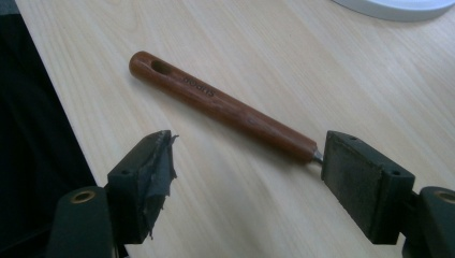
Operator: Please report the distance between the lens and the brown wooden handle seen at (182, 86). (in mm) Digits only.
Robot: 143
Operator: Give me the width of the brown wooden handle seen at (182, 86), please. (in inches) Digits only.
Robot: 0.6
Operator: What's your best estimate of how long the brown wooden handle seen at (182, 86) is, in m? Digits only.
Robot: 0.126
